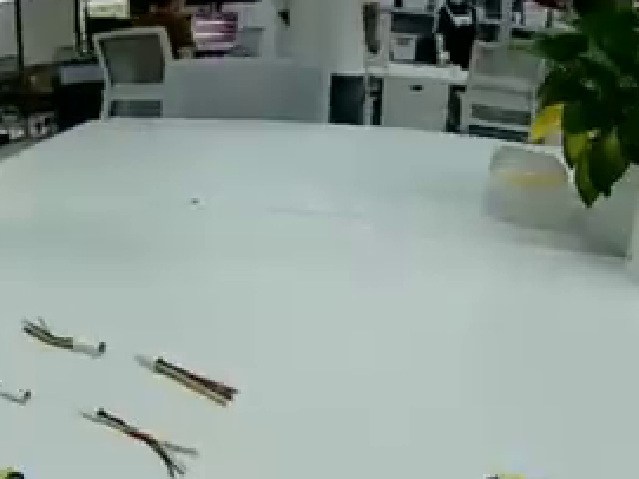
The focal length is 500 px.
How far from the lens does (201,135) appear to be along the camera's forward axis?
104.1 centimetres

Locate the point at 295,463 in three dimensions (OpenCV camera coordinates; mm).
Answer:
(-11, 135, 280)

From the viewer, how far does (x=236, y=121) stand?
1188 mm

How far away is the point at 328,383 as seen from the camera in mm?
351

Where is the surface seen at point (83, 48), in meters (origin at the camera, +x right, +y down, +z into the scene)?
(-2.463, -2.112, 4.658)

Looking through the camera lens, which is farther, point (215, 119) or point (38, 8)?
point (38, 8)

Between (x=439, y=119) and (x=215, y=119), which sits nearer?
(x=215, y=119)

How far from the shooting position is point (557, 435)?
0.304m

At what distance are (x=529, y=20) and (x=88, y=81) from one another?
4615mm

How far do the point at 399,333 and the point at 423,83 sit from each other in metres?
2.700

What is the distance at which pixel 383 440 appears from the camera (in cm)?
30.3

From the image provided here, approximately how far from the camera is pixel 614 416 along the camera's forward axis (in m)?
0.319

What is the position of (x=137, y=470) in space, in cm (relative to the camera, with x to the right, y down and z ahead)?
(-10.5, 13.9, 26.1)

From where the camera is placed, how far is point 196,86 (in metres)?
1.240

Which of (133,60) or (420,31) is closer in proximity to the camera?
(133,60)

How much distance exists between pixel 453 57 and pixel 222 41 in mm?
2149

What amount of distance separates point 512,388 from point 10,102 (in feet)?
16.840

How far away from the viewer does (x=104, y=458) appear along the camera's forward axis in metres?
0.264

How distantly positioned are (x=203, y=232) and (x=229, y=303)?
16.2 centimetres

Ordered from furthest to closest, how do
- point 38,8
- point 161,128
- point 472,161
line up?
point 38,8, point 161,128, point 472,161

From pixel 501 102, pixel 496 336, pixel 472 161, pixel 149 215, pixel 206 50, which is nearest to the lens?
pixel 496 336

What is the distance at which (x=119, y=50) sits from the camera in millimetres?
2266

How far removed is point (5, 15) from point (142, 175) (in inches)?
212.36
